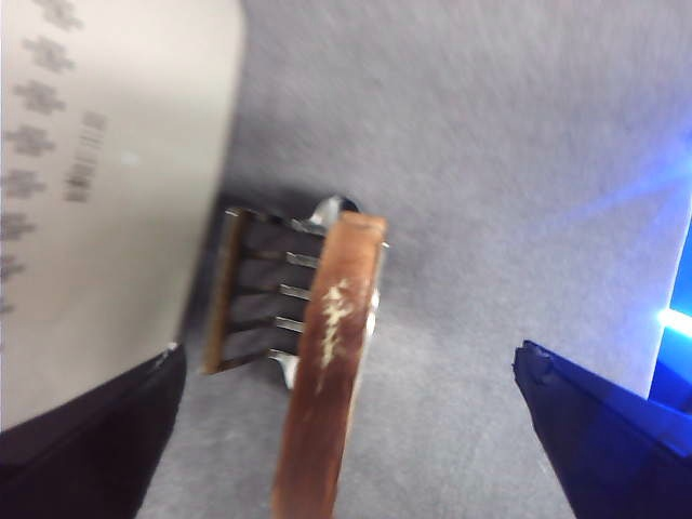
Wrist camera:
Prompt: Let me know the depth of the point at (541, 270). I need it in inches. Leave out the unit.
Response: 10.3

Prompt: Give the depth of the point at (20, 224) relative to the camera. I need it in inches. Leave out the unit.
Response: 6.1

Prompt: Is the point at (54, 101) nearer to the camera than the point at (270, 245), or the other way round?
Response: point at (54, 101)

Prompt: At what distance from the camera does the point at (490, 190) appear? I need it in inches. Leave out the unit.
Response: 10.4

